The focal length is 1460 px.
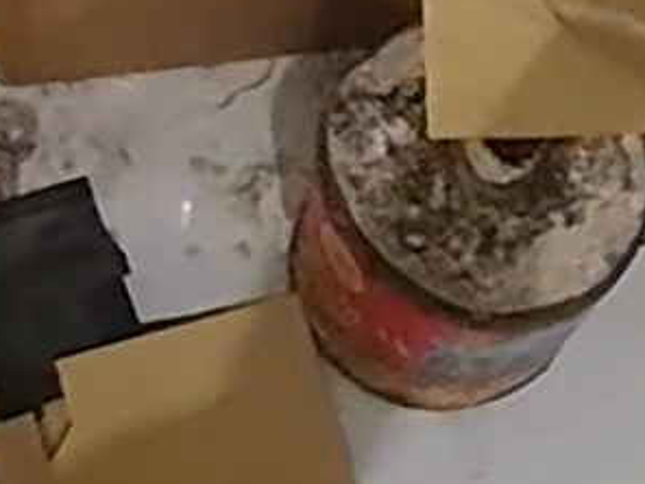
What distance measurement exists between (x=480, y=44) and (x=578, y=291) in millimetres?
148

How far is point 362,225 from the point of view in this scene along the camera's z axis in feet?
2.064

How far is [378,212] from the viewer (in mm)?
634

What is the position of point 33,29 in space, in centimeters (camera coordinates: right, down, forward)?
(-14.9, -11.0, 75.1)

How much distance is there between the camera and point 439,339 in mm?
658

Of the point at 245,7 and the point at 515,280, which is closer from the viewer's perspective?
the point at 515,280

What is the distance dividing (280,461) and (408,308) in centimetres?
12.4

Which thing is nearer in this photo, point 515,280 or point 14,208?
point 515,280

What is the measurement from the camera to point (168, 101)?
0.809 meters

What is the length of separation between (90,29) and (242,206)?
4.93 inches

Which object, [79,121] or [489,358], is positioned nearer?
[489,358]

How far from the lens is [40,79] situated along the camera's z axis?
795mm

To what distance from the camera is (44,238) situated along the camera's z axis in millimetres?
765

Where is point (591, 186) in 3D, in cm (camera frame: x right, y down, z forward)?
(11.7, -2.4, 64.2)

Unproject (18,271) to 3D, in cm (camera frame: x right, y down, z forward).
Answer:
(-15.8, 1.5, 75.7)

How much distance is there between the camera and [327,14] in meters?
0.785

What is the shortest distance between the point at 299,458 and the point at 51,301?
0.498ft

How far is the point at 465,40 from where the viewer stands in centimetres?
52.8

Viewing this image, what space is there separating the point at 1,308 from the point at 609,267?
1.022 ft

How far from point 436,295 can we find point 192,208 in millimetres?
208

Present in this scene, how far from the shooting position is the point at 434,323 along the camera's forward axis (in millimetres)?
647
